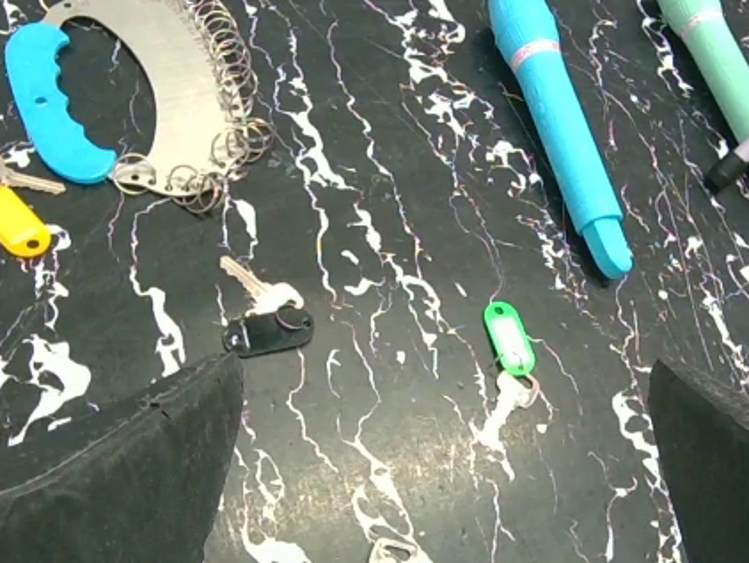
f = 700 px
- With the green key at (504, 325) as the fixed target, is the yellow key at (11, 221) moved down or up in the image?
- Down.
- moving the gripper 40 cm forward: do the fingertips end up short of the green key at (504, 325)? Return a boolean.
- False
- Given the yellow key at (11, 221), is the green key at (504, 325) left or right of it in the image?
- Right.
